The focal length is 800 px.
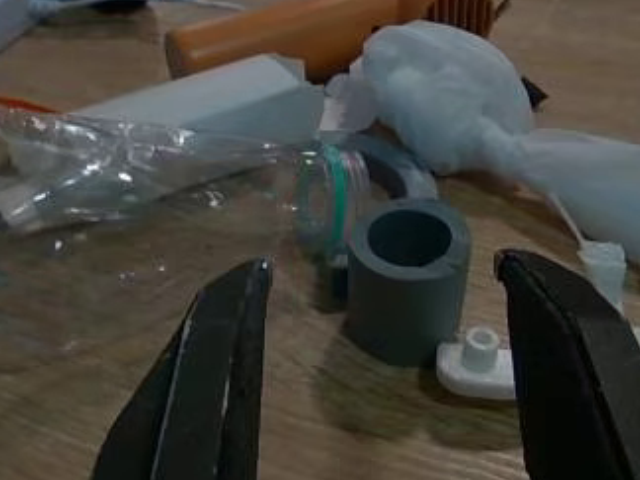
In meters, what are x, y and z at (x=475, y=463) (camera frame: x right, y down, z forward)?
(0.033, 0.047, 0.174)

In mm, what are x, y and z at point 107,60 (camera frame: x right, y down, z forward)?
(-86, -73, 318)

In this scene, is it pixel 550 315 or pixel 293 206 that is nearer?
pixel 550 315

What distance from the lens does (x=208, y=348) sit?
0.085 m

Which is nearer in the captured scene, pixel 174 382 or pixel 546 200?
pixel 174 382

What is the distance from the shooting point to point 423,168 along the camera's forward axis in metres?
0.235

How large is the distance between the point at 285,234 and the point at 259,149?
0.077ft

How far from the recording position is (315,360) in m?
0.197

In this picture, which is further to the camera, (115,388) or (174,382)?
(115,388)

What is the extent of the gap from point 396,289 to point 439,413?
3.0 cm

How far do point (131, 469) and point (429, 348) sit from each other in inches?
4.97

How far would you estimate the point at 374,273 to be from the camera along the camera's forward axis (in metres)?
0.180

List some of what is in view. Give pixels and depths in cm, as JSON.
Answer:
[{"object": "small grey cylinder", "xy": [403, 281], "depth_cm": 17.7}, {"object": "white box", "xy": [214, 103], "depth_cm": 23.8}, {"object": "crumpled white plastic bag", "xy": [561, 166], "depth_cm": 22.8}]

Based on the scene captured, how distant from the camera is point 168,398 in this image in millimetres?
79

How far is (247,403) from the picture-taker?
0.086 m

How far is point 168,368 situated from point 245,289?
0.017m

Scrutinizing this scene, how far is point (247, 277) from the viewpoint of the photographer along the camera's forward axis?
0.101 m

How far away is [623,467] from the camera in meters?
0.072
